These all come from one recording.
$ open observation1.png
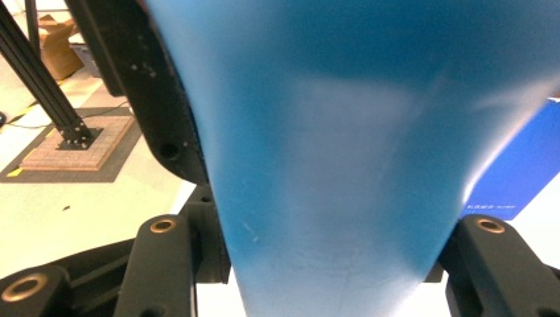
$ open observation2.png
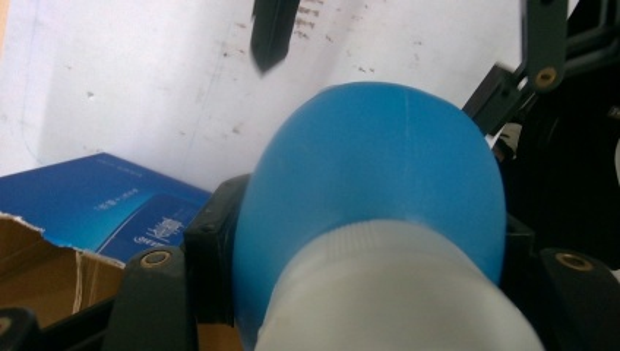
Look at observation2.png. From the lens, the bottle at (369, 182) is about 7.5 centimeters away.
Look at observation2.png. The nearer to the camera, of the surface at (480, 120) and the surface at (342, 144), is the surface at (342, 144).
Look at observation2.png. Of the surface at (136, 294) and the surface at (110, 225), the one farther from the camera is the surface at (110, 225).
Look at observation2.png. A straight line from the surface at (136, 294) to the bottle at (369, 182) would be 5.7 centimeters long.
